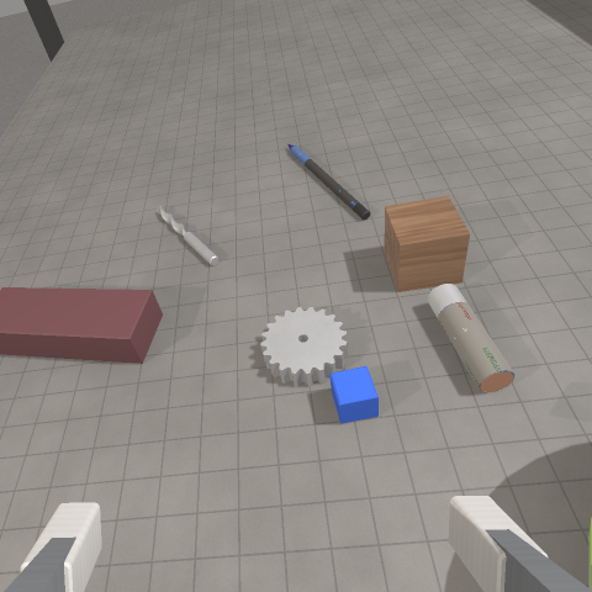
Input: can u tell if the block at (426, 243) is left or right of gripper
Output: right
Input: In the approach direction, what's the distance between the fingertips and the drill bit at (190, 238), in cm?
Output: ~28.3 centimetres
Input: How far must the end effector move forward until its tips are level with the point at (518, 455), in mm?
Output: ~112 millimetres
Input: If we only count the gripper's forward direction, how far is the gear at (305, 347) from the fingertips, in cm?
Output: ~17.1 centimetres
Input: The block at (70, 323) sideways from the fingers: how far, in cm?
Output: 11.2 centimetres to the left
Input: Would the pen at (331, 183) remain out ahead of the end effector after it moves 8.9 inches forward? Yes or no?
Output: yes
